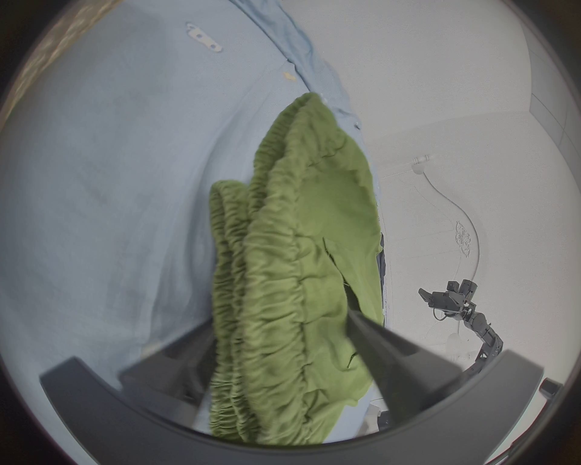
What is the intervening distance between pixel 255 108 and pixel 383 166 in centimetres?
148.4

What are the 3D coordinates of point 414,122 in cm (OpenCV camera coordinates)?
(126.4, -112.5, 112.2)

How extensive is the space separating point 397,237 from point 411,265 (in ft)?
0.680

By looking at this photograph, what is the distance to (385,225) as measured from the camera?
3.310 ft

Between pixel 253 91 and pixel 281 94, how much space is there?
0.074 meters

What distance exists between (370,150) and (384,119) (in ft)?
1.171

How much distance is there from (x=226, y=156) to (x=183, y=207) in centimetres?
4.4

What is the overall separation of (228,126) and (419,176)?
138.7cm

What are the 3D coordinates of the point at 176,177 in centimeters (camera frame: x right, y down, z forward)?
(-5.3, -2.6, 6.1)

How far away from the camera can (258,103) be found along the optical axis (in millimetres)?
126

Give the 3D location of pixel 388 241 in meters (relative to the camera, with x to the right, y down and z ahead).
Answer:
(0.664, 0.057, 0.957)

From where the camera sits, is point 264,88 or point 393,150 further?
point 393,150

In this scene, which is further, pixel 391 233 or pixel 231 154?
pixel 391 233

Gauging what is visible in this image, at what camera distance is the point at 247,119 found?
0.110m

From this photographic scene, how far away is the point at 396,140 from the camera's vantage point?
4.091ft

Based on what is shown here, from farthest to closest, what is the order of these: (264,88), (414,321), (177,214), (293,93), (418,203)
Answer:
(418,203) > (414,321) > (293,93) > (264,88) > (177,214)

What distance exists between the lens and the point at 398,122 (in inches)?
46.19

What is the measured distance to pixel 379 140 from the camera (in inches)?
54.28

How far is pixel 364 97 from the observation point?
40.63 inches

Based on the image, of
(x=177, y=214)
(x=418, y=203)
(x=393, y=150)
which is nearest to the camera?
(x=177, y=214)

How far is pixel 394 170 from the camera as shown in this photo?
3.607 feet

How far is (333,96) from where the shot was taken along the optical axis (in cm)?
35.9

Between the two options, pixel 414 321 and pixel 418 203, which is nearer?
pixel 414 321
